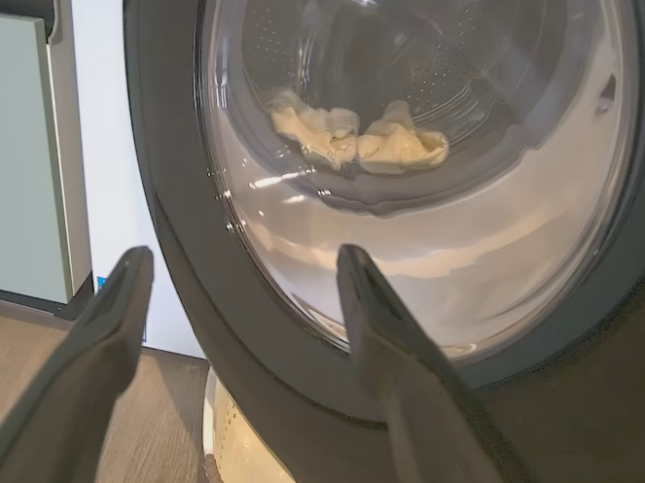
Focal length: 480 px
> In terms of distance to the camera, which is greater: the spot at (75, 175) or the spot at (6, 384)?
the spot at (6, 384)
> Give the depth of the spot at (48, 290) relative to the camera.
about 61.1 centimeters
> Order the spot at (17, 320) and the spot at (26, 83) by distance to the camera: which is closest?
the spot at (26, 83)
> Quick check: how far is the spot at (26, 83) from the spot at (48, 290)?
about 30.4 centimeters
> quick q: the spot at (143, 464) under 30 centimeters from the cam?
no
> Let me check the distance from the spot at (136, 450) to the spot at (17, 320).
about 30.4 centimeters
> how far between the spot at (143, 464) and the spot at (75, 175)
about 35.6 centimeters
> The spot at (136, 450) is how far from the camera?
about 58.4 centimeters
